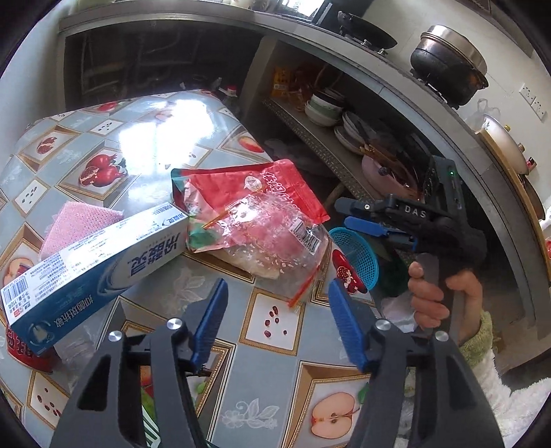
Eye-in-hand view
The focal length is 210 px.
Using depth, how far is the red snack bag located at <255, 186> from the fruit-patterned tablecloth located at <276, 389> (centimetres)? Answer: 26.4cm
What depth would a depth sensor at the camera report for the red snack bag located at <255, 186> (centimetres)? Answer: 30.5cm
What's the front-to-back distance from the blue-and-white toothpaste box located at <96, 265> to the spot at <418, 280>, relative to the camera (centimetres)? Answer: 7.0cm
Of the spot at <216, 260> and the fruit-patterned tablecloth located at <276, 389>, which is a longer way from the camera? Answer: the spot at <216, 260>
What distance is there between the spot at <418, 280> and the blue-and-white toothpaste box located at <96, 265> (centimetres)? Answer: 27.7cm
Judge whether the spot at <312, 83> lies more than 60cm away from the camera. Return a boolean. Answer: true
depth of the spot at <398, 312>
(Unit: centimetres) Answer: 73.5cm
